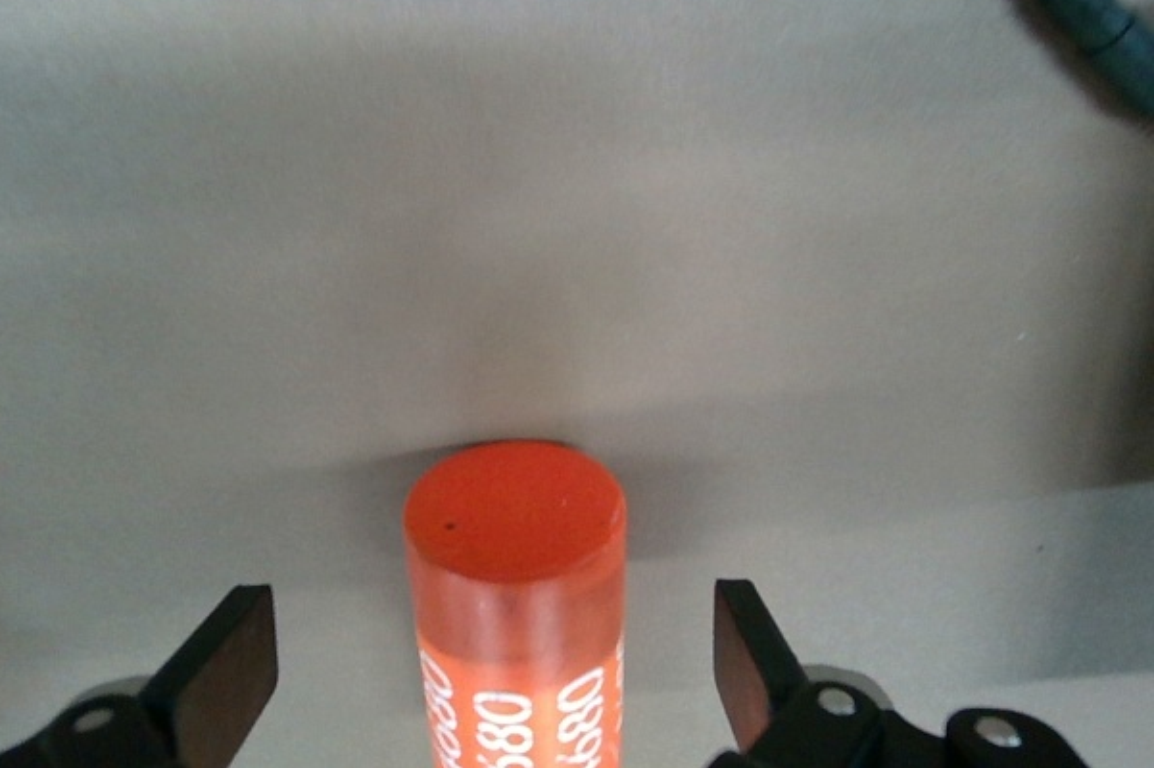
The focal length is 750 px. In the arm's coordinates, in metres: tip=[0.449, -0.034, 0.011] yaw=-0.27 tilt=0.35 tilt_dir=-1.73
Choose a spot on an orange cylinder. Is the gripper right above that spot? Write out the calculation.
Orange cylinder: at (515, 588)
Going straight down, the gripper lands at: (498, 598)
Offset right in the picture ≈ 0.004 m
Offset up in the picture ≈ 0.021 m
Picture right, in the arm's axes = (cos(yaw), sin(yaw)) = (cos(-0.27), sin(-0.27)) = (0.964, -0.267)
Picture up, in the arm's axes = (-sin(yaw), cos(yaw)) = (0.267, 0.964)
Move = offset right × picture right + offset up × picture up = 0.004 × (0.964, -0.267) + 0.021 × (0.267, 0.964) = (0.009, 0.019) m
Goal = tip + move = (0.449, -0.034) + (0.009, 0.019) = (0.458, -0.015) m
Length of the move = √(0.009² + 0.019²) = 0.021 m
Lined up (within 0.02 m)? 0.021 ≥ 0.02, so no
